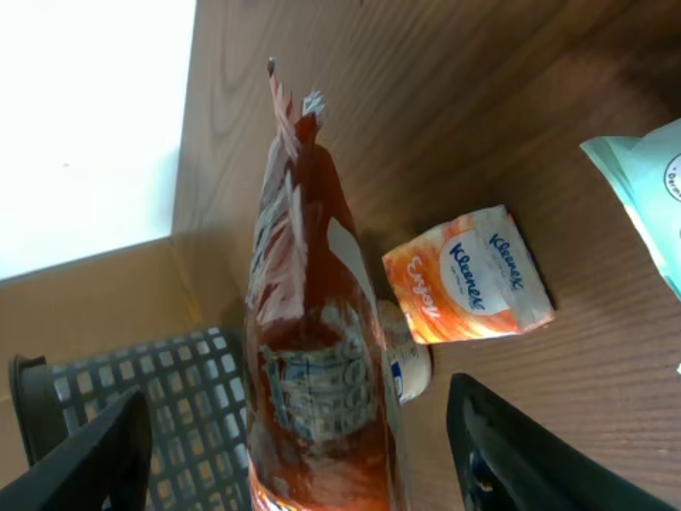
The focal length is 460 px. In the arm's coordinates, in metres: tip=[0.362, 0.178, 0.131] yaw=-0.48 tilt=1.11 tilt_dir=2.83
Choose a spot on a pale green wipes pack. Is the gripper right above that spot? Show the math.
Pale green wipes pack: at (673, 171)
Going straight down, the gripper lands at: (677, 259)
Error right in the picture ≈ -0.001 m
Error up in the picture ≈ 0.036 m
Picture right, in the arm's axes = (cos(yaw), sin(yaw)) = (cos(-0.48), sin(-0.48)) = (0.887, -0.462)
Picture up, in the arm's axes = (-sin(yaw), cos(yaw)) = (0.462, 0.887)
Move = error right * picture right + error up * picture up = -0.001 * (0.887, -0.462) + 0.036 * (0.462, 0.887) = (0.016, 0.032) m
Goal = tip + move = (0.362, 0.178) + (0.016, 0.032) = (0.378, 0.210) m
Distance to move = sqrt(0.016^2 + 0.032^2) = 0.036 m
Lined up (within 0.02 m)? 0.036 >= 0.02, so no
